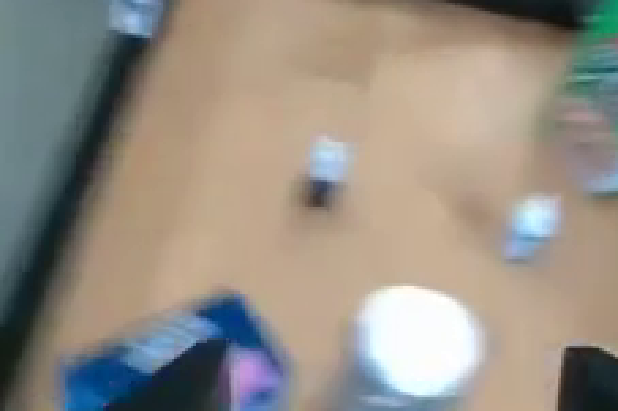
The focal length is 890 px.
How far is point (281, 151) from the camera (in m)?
0.550
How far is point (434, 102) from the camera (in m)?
0.598
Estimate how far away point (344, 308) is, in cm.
48.8
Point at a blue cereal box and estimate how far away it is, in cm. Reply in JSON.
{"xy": [99, 376], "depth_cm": 30.5}
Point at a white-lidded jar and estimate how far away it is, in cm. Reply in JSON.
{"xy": [415, 352], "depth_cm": 35.4}
